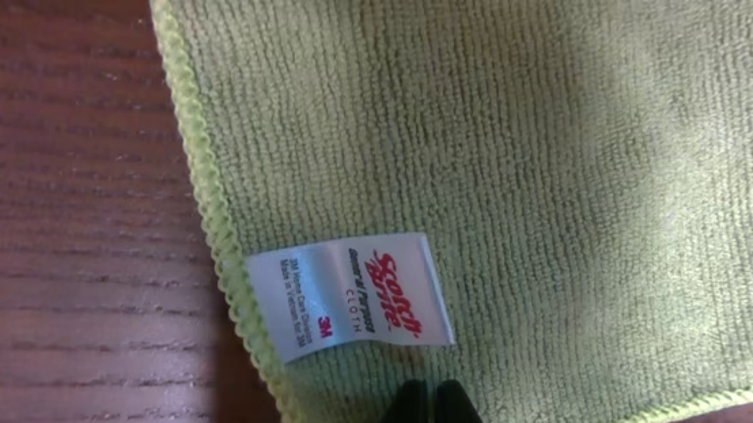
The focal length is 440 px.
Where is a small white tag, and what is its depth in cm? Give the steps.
Location: (347, 290)
Endpoints: (260, 306), (440, 287)
Apparent size = sqrt((440 - 260)^2 + (306 - 287)^2) = 181 px
Real size: about 3.7 cm
Distance = focal length * real size / apparent size = 440 * 3.7 / 181 = 9.0 cm
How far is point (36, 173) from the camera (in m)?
0.08
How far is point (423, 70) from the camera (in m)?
0.09
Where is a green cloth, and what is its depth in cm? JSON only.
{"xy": [606, 142], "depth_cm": 10.0}
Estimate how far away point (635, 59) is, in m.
0.10
